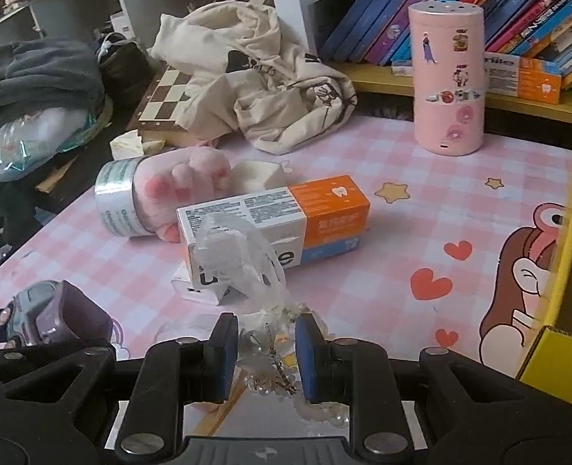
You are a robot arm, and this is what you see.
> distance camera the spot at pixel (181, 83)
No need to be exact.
Around 56 centimeters.
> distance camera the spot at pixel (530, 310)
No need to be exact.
Around 27 centimeters.
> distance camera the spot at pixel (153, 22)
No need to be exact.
Around 78 centimeters.
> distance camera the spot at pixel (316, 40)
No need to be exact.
Around 56 centimeters.
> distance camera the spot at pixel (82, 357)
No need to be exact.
Around 8 centimeters.
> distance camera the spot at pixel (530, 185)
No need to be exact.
Around 38 centimeters.
